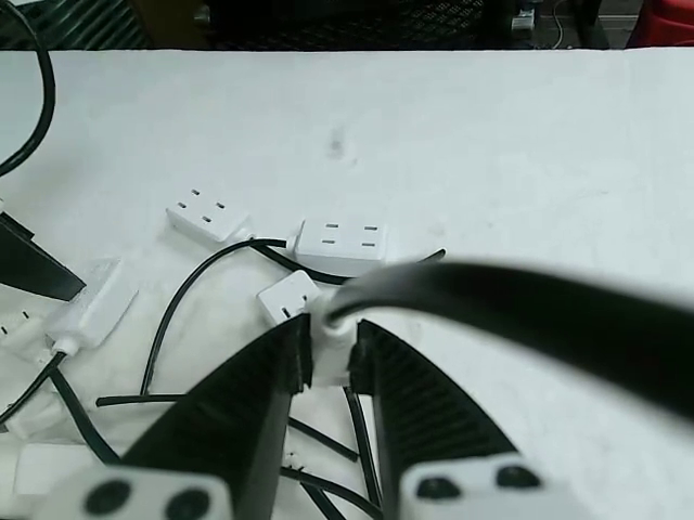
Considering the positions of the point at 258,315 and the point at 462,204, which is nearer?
the point at 258,315

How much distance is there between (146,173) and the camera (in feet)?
1.165

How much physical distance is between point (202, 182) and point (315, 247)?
11.7 centimetres

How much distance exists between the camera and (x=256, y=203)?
32.0 cm

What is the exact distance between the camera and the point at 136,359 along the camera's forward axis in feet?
0.853

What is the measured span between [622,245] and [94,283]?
0.956 feet

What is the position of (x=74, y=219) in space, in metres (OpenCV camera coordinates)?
(-0.181, -0.023, 0.336)

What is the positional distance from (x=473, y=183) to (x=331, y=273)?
107 millimetres

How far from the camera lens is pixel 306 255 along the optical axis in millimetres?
270

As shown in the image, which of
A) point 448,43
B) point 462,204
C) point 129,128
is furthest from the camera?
point 448,43

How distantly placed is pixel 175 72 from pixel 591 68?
1.129ft

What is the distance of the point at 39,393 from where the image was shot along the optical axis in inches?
10.05

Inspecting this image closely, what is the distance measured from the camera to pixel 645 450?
0.201 metres

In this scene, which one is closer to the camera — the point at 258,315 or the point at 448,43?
the point at 258,315

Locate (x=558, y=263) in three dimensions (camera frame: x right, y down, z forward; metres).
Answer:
(0.115, 0.006, 0.262)

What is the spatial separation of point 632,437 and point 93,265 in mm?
292

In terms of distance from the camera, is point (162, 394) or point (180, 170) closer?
point (162, 394)

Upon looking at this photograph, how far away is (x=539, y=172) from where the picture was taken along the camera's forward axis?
30.6 cm

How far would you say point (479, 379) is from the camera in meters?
0.228

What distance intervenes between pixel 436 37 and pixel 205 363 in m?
0.615

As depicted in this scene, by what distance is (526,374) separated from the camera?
0.227m

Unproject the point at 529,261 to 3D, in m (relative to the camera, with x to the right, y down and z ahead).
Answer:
(0.100, 0.005, 0.262)

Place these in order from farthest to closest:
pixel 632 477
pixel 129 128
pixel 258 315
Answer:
pixel 129 128
pixel 258 315
pixel 632 477
